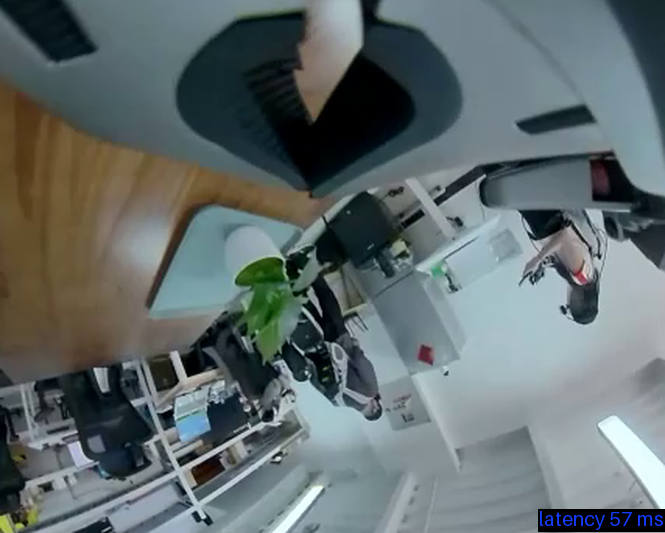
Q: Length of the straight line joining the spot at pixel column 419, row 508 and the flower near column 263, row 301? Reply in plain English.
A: A straight line from the spot at pixel column 419, row 508 to the flower near column 263, row 301 would be 2.93 meters long.
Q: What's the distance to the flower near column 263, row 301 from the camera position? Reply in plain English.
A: The z-distance from the camera to the flower near column 263, row 301 is 0.37 meters.
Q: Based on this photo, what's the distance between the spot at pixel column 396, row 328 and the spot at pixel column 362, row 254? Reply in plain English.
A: The direct distance between the spot at pixel column 396, row 328 and the spot at pixel column 362, row 254 works out to 0.78 meters.
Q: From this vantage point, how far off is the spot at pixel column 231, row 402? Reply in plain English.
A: The estimated depth of the spot at pixel column 231, row 402 from the camera is 2.15 meters.
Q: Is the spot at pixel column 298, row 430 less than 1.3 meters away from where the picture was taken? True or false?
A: False.
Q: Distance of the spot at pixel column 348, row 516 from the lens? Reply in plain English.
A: From where the picture was taken, the spot at pixel column 348, row 516 is about 1.87 meters away.
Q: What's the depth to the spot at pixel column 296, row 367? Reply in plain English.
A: Looking through the camera, the spot at pixel column 296, row 367 is about 2.43 meters away.
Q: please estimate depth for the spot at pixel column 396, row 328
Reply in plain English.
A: Judging by eye, the spot at pixel column 396, row 328 is 2.08 meters from the camera.
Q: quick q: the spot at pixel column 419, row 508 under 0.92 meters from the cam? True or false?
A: False.
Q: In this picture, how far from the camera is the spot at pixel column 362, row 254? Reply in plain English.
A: The distance from the camera to the spot at pixel column 362, row 254 is 1.84 meters.
